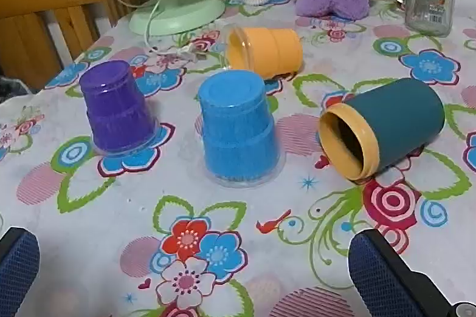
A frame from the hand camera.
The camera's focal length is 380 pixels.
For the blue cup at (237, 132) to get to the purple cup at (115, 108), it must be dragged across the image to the left.
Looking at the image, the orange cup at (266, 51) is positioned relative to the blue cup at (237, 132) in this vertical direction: up.
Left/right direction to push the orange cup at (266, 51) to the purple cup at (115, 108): left.
